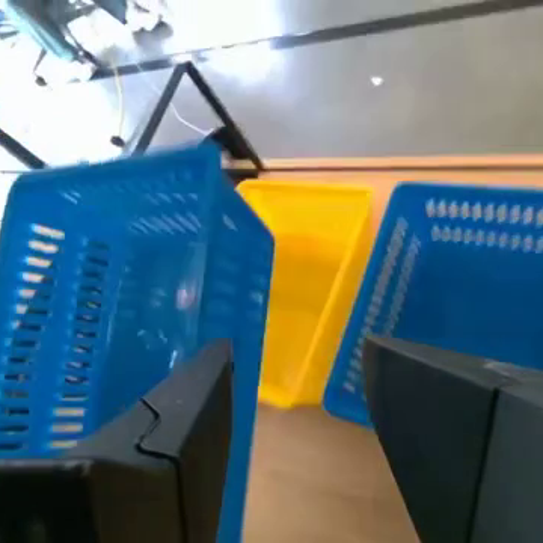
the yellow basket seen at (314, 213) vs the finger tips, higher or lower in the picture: higher
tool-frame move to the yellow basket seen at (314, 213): right 3.7 centimetres; down 4.0 centimetres; forward 30.0 centimetres
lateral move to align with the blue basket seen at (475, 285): right 14.0 centimetres
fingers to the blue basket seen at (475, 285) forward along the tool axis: 21.5 centimetres
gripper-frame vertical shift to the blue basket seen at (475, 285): down 7.0 centimetres
